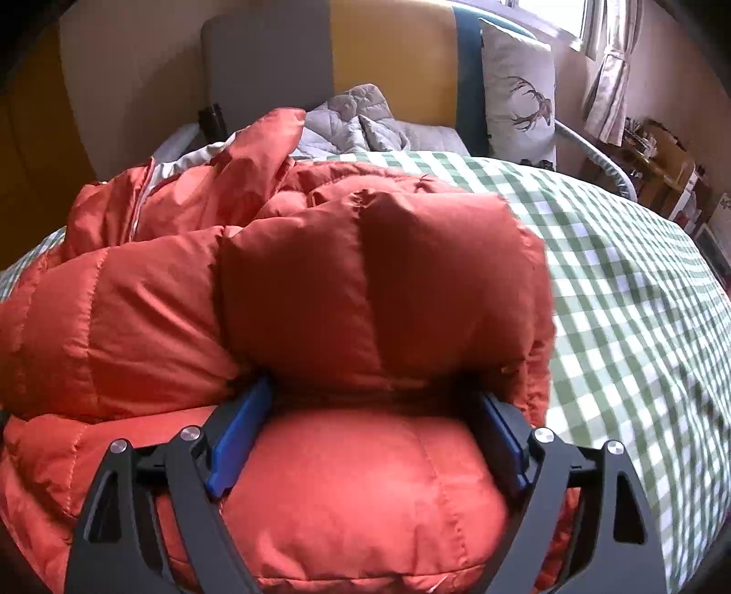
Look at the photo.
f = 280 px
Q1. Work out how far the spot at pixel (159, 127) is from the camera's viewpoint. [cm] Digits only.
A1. 68.0

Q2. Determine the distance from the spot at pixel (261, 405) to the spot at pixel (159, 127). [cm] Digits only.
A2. 117.6

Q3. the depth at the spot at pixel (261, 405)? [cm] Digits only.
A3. 9.0

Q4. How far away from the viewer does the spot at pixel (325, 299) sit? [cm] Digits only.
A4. 8.6

